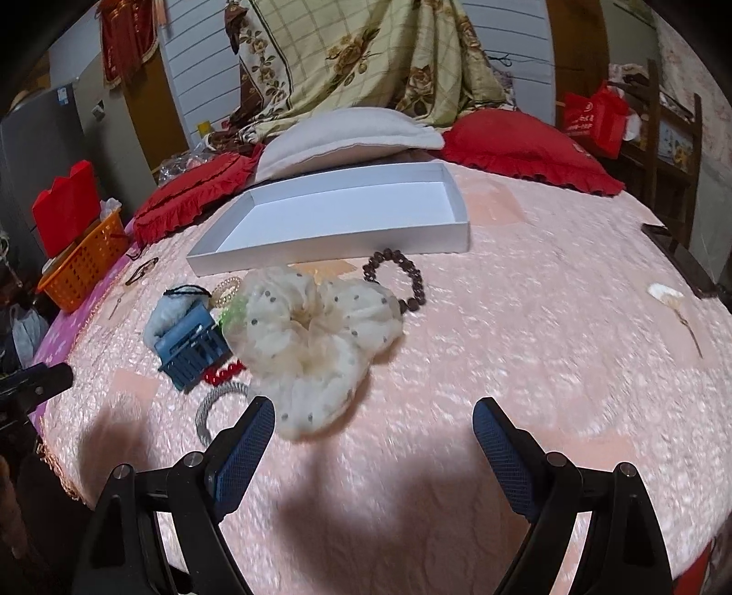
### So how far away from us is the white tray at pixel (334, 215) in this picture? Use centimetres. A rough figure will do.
Close to 35 centimetres.

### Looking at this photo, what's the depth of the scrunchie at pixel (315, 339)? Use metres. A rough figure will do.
It's 0.18 metres away.

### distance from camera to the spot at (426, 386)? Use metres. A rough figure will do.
0.17 metres or so.

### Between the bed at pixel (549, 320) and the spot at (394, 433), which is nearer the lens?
The spot at (394, 433) is in front.

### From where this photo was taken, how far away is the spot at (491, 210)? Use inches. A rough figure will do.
Approximately 12 inches.

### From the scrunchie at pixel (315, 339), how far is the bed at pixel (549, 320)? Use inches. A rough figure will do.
Straight line: 7 inches.

